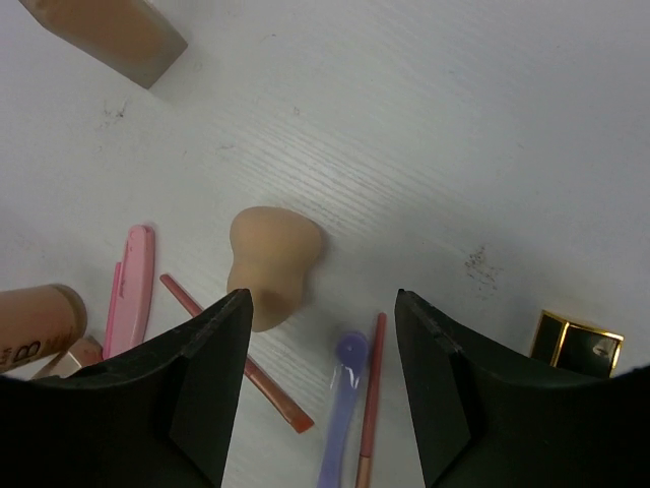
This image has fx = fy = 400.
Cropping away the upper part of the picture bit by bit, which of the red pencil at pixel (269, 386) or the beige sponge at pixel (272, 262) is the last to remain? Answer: the red pencil
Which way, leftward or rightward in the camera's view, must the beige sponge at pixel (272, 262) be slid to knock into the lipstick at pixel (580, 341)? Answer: rightward
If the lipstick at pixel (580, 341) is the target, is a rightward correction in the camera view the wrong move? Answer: no
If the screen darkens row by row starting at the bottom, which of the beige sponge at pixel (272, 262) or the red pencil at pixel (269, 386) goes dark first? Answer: the red pencil
